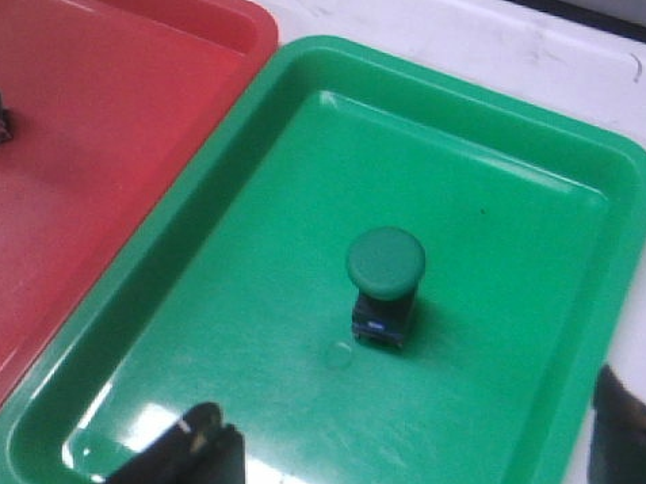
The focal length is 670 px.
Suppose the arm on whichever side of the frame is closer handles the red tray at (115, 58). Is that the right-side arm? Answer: no
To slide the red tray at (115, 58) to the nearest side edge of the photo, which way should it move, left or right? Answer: left
